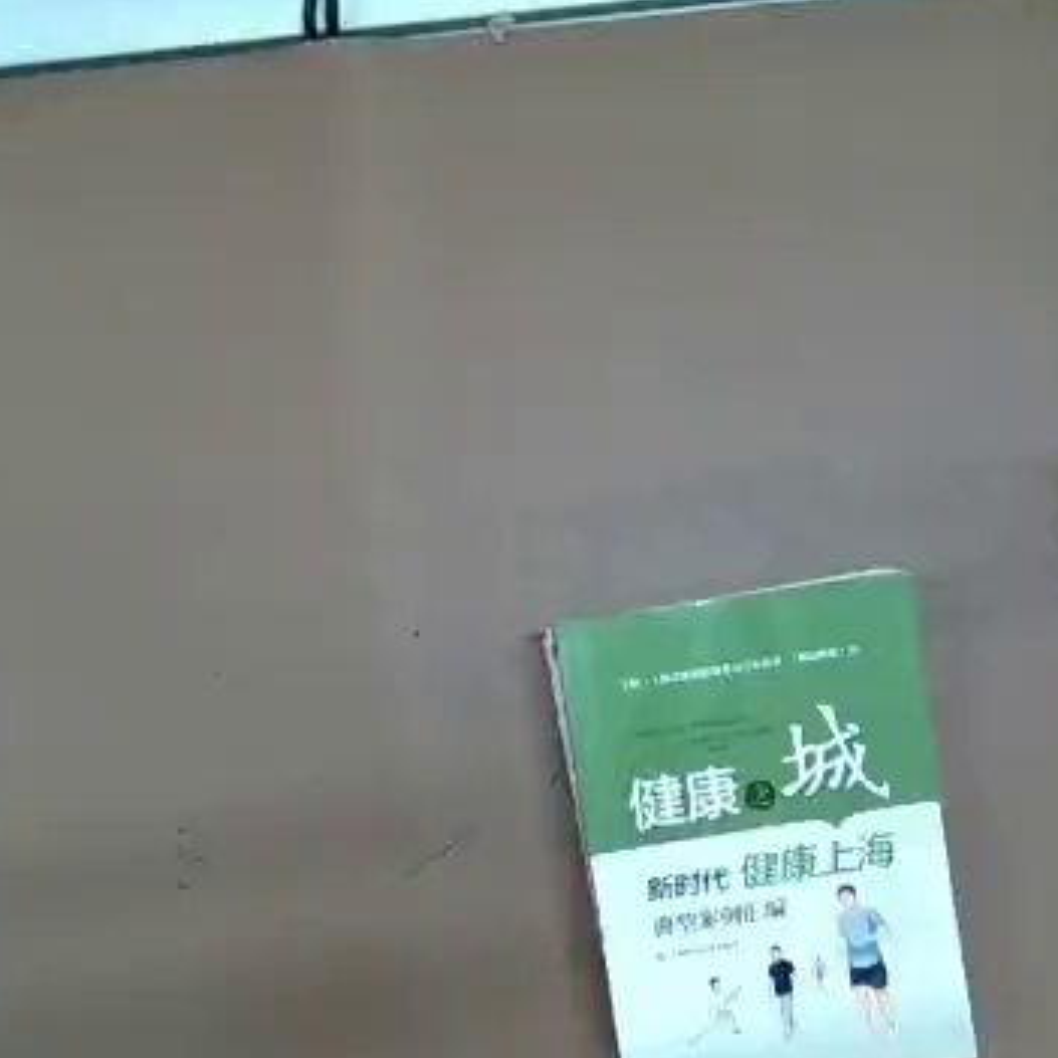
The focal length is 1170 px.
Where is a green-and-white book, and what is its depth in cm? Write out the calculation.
Position in the image: (767, 830)
Edges: (587, 870), (941, 815)
Apparent span = sqrt((941 - 587)^2 + (870 - 815)^2) = 358 px
Actual span ≈ 17.4 cm
Depth = focal length * actual span / apparent span = 1170 * 17.4 / 358 = 56.9 cm
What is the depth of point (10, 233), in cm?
58.8
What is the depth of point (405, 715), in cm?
59.8
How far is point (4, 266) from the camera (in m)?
0.589
